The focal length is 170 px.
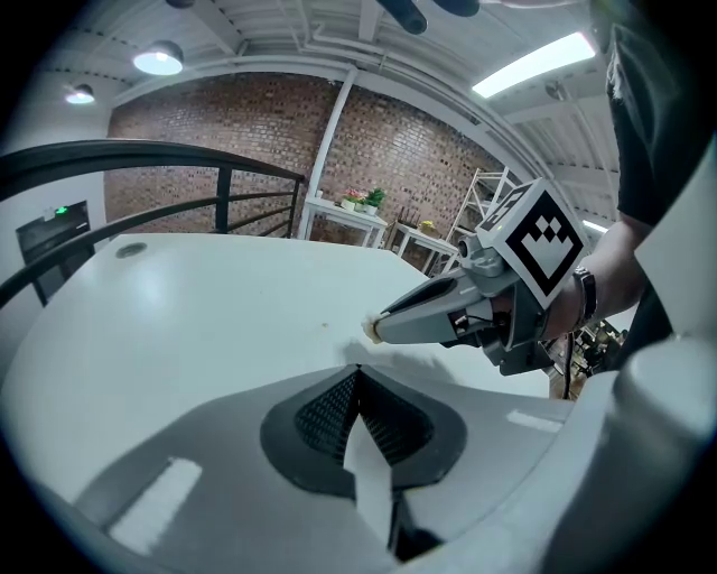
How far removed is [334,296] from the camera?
0.262m

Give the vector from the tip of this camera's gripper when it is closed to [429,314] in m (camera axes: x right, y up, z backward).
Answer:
(0.046, 0.030, -0.016)

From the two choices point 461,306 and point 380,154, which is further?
point 380,154

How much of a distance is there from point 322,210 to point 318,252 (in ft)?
3.998

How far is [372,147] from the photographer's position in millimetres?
1826

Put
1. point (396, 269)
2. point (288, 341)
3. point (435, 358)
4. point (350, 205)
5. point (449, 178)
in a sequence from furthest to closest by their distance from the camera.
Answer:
1. point (449, 178)
2. point (350, 205)
3. point (396, 269)
4. point (435, 358)
5. point (288, 341)

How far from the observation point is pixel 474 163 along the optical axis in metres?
1.938

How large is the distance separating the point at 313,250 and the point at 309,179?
2112 millimetres

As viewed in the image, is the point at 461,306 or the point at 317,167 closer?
the point at 461,306

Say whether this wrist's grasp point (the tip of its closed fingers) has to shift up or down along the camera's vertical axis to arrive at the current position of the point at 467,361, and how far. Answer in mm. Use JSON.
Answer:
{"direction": "down", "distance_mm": 64}

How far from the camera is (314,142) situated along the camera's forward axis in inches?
68.74

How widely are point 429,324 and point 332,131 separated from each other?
2381 mm

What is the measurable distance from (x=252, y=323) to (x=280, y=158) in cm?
250.9

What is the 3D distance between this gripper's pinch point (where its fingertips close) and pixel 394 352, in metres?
0.100

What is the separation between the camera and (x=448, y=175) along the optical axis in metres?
2.034

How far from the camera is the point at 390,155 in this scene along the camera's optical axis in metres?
1.887

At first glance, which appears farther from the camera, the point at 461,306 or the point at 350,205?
the point at 350,205

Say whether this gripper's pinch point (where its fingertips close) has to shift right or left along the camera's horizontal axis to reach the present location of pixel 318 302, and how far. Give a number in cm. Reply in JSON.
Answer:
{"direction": "left", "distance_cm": 6.7}

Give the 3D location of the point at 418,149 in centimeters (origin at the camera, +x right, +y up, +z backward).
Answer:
(78.2, 181.0, -185.8)

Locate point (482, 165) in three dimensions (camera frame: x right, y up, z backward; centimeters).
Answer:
(188.1, 183.4, -195.3)

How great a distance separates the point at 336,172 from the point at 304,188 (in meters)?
0.483

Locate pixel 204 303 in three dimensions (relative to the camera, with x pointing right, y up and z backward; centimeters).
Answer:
(-18.6, -2.3, -16.0)

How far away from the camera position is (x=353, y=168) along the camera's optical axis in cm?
194.7

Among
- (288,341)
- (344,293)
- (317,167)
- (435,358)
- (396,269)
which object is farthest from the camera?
(317,167)

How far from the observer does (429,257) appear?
260.0 centimetres

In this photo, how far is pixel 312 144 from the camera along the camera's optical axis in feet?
5.739

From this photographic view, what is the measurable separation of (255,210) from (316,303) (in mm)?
2559
